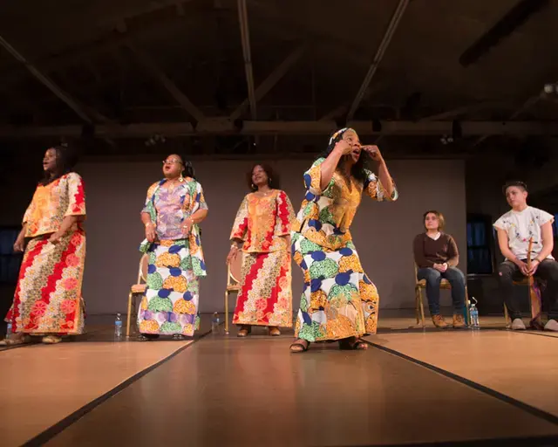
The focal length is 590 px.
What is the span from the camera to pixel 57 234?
411 cm

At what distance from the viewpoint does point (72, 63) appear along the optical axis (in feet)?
24.3

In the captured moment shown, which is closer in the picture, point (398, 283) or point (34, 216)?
point (34, 216)

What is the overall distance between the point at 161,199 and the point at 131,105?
5935 mm

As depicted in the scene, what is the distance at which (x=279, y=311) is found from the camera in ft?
15.8

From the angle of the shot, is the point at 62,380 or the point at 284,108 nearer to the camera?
the point at 62,380

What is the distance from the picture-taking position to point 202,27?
25.6 feet

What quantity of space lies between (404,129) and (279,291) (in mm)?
4698

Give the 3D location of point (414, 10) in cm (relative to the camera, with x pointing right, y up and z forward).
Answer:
(141, 221, 614)

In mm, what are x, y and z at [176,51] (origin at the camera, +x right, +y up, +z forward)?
(-1445, 2429, 8320)

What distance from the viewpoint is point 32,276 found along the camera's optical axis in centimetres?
413

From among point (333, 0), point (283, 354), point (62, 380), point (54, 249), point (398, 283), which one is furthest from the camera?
point (398, 283)

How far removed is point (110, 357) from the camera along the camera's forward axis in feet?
9.95

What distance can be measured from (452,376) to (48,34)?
20.0 ft

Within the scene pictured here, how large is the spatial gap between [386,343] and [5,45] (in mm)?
5259

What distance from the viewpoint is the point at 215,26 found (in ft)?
25.7

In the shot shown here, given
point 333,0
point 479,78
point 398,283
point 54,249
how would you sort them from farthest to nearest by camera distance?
point 398,283
point 479,78
point 333,0
point 54,249

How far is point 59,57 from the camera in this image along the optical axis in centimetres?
723

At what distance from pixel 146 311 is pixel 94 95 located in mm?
5891

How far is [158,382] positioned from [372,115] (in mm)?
8039

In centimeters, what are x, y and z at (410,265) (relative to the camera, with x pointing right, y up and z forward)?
(216, -69, 969)

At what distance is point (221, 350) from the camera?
3402mm

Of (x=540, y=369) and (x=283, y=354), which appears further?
(x=283, y=354)
